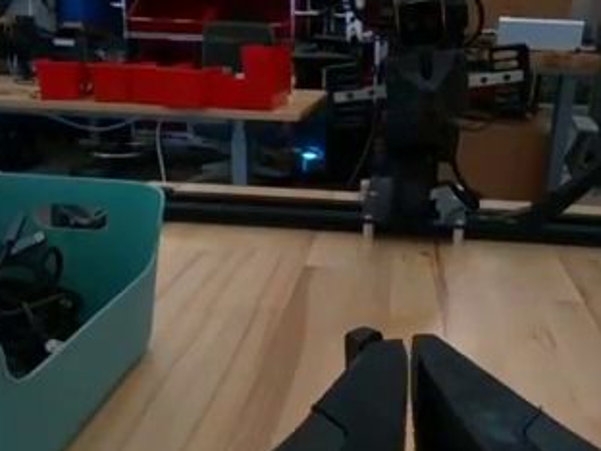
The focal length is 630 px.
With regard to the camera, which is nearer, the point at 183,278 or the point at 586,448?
the point at 586,448

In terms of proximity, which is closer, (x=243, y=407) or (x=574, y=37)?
(x=243, y=407)

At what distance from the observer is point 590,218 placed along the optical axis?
75.7 centimetres

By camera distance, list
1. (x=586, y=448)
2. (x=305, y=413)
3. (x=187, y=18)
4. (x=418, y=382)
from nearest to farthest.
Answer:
(x=586, y=448) → (x=418, y=382) → (x=305, y=413) → (x=187, y=18)

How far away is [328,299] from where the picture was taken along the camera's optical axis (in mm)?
582

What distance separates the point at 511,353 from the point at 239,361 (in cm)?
21.5

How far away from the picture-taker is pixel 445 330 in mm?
524

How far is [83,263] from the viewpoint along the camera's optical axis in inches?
20.41

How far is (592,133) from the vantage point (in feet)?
8.35

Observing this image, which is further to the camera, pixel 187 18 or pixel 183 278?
pixel 187 18

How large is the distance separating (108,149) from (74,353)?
12.716ft

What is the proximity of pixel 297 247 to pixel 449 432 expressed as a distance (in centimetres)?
64.2

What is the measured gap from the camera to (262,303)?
22.79 inches

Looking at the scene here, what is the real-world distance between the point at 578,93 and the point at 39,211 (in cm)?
259.0

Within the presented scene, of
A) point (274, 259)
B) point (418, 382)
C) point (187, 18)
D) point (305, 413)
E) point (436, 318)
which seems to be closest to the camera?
point (418, 382)

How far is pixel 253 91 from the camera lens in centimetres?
222.5

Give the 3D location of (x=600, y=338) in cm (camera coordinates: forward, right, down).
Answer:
(50.7, 25.7, 9.6)

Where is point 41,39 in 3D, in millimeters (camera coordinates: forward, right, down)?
(2827, -1098, -791)

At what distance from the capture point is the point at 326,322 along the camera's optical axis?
1.768 feet

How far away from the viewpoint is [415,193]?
2.420 feet

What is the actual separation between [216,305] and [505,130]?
1.92 meters

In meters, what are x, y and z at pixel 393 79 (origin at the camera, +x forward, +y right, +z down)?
(0.547, 0.083, -0.127)

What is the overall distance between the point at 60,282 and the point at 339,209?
1.267 ft
